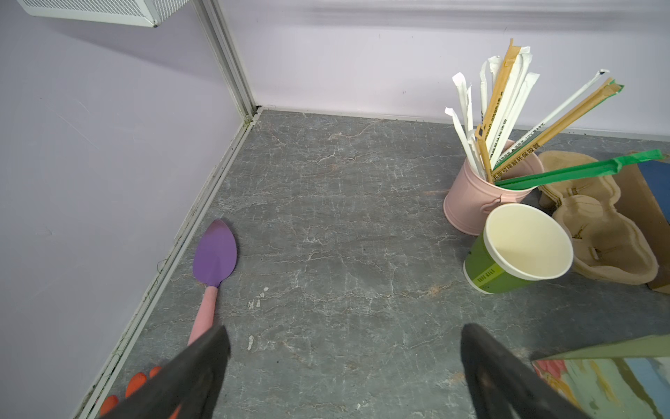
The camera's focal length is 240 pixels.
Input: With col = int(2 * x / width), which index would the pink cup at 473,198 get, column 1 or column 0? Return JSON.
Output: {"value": "column 1"}
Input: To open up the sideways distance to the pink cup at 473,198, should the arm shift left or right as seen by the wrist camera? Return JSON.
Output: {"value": "left"}
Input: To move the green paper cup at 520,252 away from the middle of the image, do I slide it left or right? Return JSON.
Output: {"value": "right"}
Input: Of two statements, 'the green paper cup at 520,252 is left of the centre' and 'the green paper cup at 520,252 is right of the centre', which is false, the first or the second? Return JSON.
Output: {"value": "the first"}
